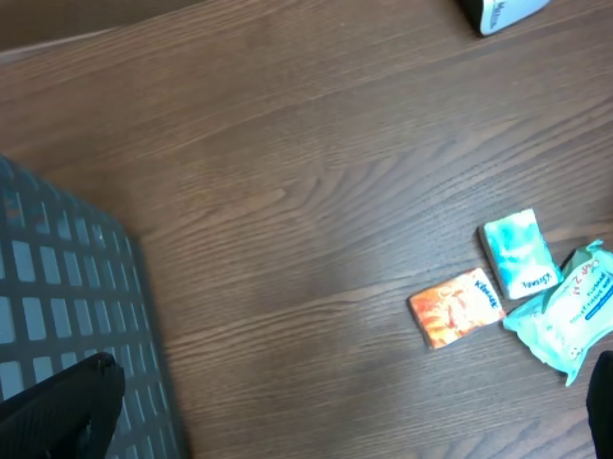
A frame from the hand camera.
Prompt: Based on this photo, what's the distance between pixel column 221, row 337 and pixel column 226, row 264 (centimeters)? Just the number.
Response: 7.4

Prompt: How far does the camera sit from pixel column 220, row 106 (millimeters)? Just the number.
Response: 477

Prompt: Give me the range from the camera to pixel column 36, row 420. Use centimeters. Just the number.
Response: 7.1

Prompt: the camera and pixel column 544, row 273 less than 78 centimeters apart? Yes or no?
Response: yes

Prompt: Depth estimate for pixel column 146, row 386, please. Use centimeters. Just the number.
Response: 9.7

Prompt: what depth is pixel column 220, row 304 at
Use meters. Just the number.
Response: 0.438

